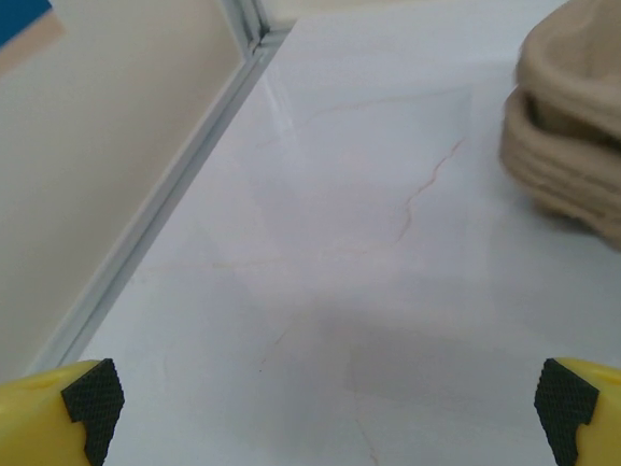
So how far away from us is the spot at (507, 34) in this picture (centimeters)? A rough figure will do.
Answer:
Around 37 centimeters.
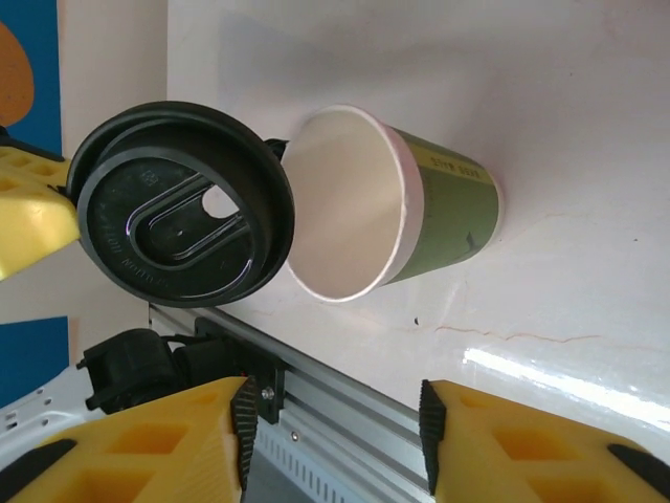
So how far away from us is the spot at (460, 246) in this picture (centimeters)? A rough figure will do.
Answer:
Around 21 centimeters.
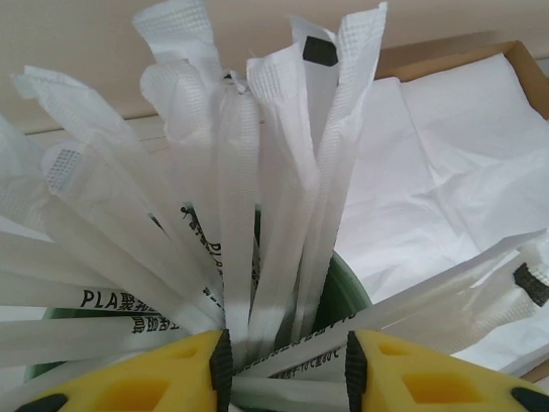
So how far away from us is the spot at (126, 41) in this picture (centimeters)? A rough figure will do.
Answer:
Around 24 centimeters.
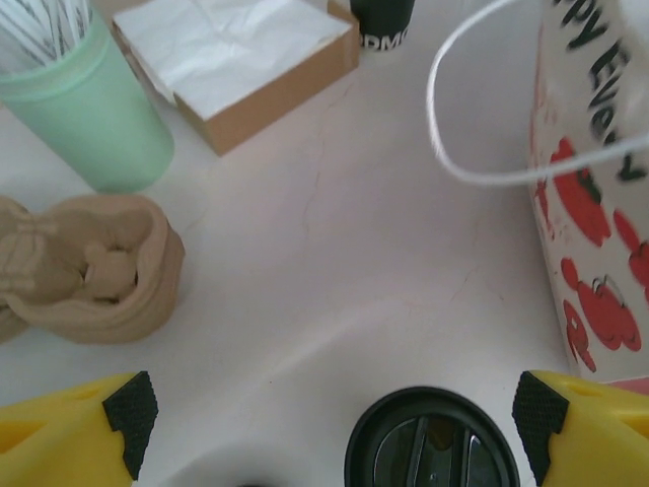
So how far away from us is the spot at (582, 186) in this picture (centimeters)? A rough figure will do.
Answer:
Around 22 centimeters.
